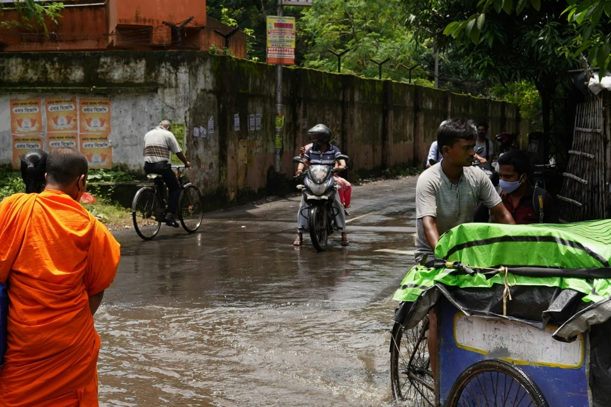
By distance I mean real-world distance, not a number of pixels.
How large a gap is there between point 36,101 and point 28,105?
18cm

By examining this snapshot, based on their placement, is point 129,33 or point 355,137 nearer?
point 129,33

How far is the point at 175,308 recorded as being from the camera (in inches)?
413

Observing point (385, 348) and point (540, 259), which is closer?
point (540, 259)

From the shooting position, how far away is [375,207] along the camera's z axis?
23.7m

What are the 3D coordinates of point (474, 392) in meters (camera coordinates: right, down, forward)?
(0.80, 0.89, 5.16)

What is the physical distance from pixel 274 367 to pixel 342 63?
1551 inches

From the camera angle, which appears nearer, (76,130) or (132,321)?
(132,321)

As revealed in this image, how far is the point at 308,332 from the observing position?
9.27 metres

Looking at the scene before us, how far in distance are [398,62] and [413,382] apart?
39792mm

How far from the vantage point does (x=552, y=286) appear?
467 cm

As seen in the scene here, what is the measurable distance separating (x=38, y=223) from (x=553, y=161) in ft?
55.7

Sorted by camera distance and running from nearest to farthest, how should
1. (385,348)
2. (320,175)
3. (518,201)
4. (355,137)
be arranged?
(385,348) → (518,201) → (320,175) → (355,137)

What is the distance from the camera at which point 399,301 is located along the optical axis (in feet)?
19.1

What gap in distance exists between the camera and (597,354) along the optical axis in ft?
15.0

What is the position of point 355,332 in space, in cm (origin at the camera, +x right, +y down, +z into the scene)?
(42, 109, 927)

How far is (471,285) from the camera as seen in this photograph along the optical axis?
5123 mm

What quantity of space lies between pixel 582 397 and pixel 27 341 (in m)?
2.34

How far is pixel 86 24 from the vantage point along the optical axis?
24.1 metres

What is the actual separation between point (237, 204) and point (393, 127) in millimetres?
13150

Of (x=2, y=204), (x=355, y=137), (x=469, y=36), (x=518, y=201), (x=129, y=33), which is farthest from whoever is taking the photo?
(x=355, y=137)

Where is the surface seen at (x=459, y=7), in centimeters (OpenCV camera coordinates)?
(257, -325, 1907)

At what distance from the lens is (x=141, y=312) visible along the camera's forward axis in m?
10.3
